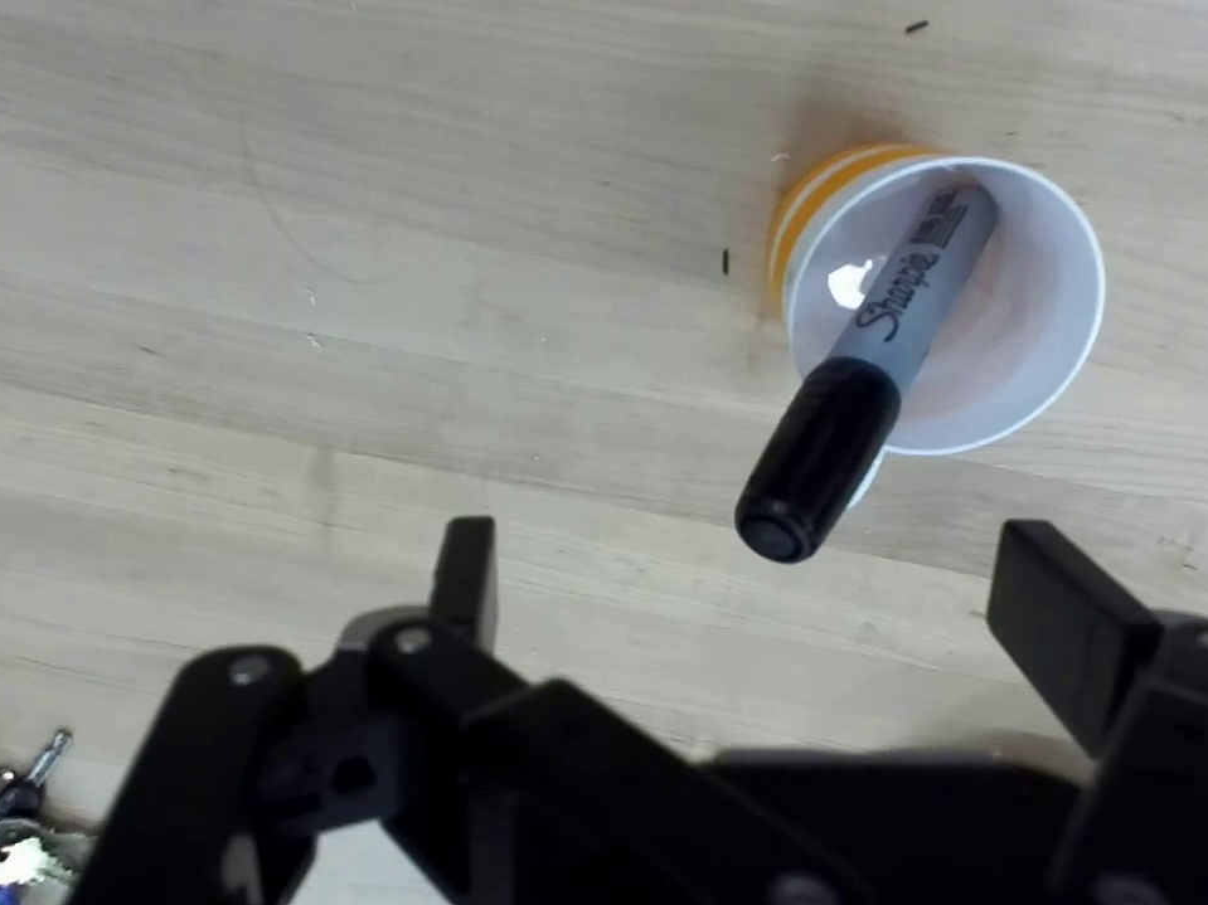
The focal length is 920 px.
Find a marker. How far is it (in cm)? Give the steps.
Pixel: (835, 426)
Opposite edges: (833, 348), (906, 393)
Size in pixels = √((906 - 833)² + (393 - 348)²) = 86 px
Actual size ≈ 2.0 cm
Distance = focal length × actual size / size in pixels = 920 × 2.0 / 86 = 21.4 cm
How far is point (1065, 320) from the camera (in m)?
0.227
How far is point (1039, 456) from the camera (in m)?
0.319
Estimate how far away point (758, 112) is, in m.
0.283
